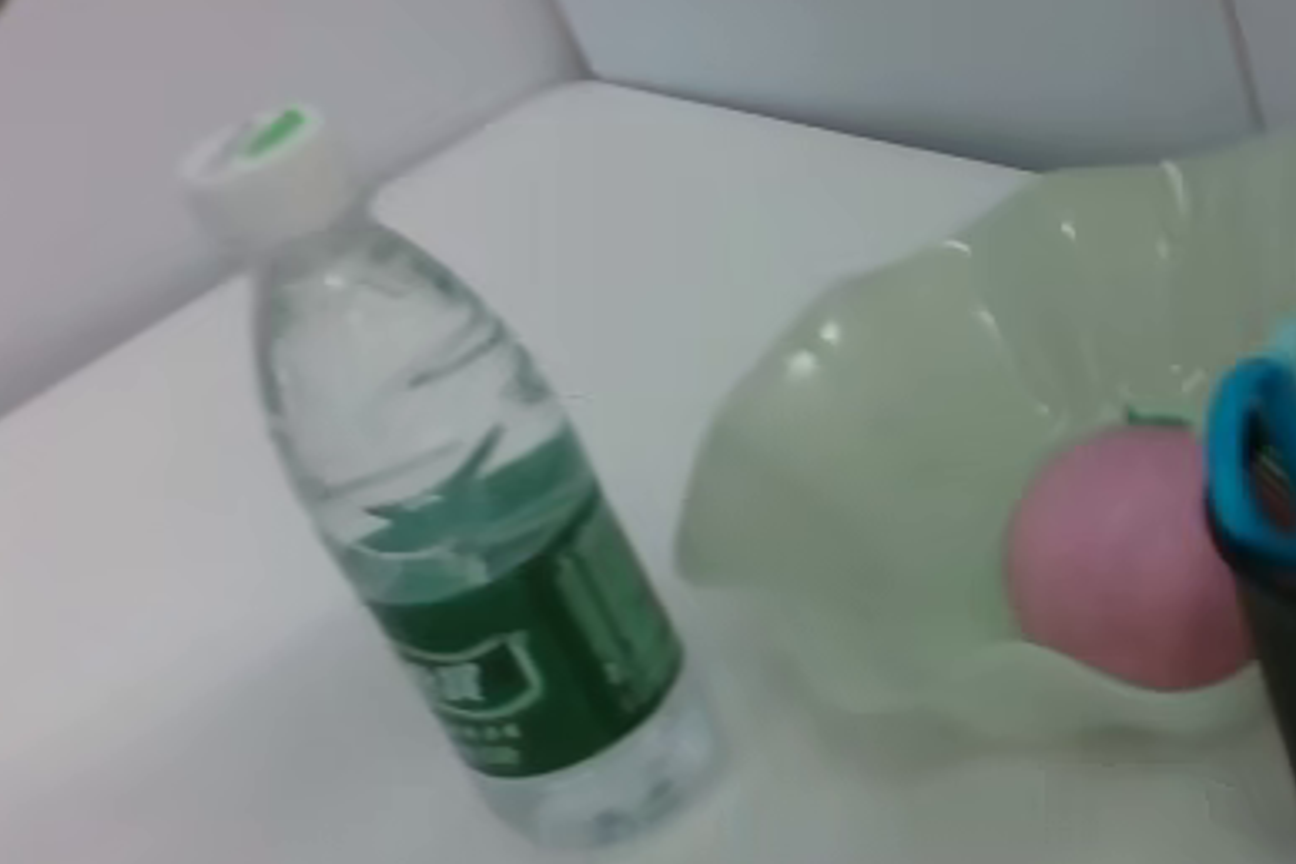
[request] After mirroring the image left-to-right, is the pale green fruit plate at pixel [865, 467] on the left or right side?
[reply] Left.
[request] Suppose the arm on whichever side of the frame is closer handles the pale green fruit plate at pixel [865, 467]. Is that the right-side arm?
[reply] Yes.
